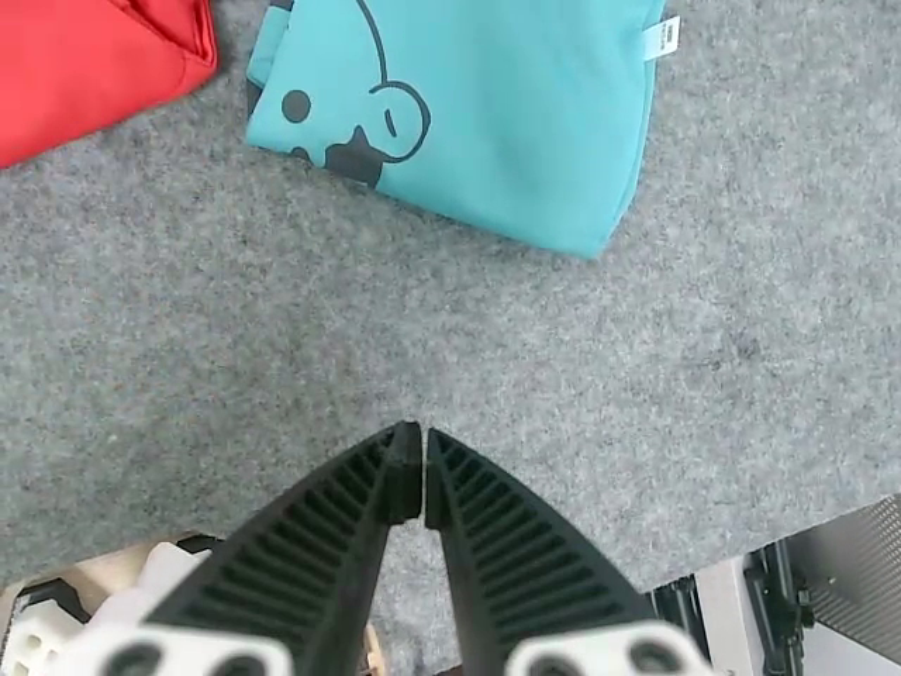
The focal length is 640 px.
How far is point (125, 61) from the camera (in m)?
0.226
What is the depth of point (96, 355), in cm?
23.3
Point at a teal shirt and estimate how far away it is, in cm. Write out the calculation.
Pixel: (479, 99)
Opposite edges: (261, 25), (646, 136)
Size in pixels = √((646 − 261)² + (136 − 25)²) = 401 px
Actual size ≈ 15.2 cm
Distance from the camera = focal length × actual size ÷ size in pixels = 640 × 15.2 ÷ 401 = 24.3 cm
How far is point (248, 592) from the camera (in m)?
0.086
